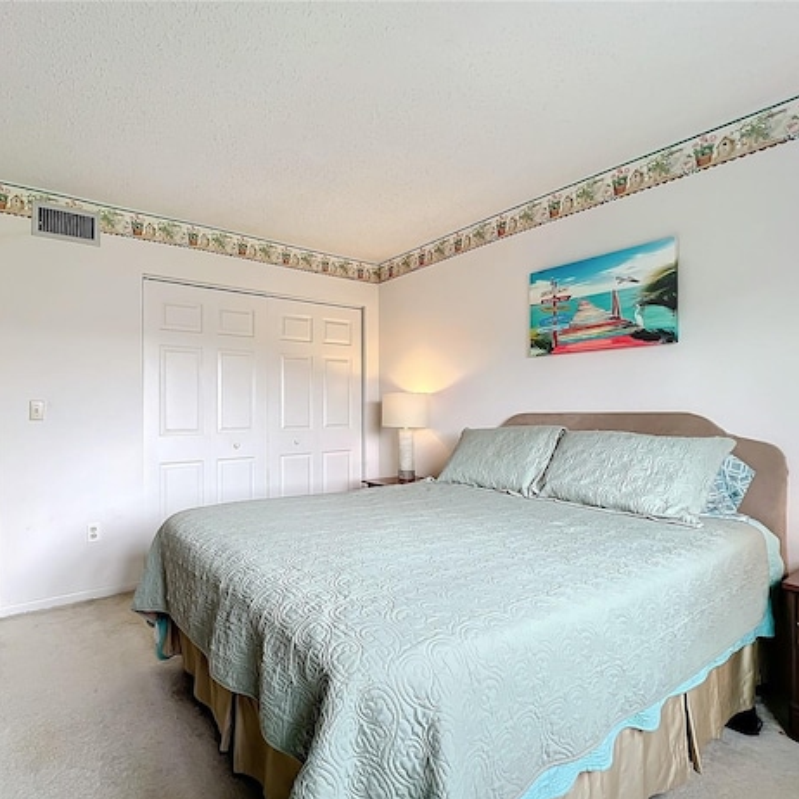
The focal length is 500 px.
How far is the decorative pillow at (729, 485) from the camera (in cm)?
205.5
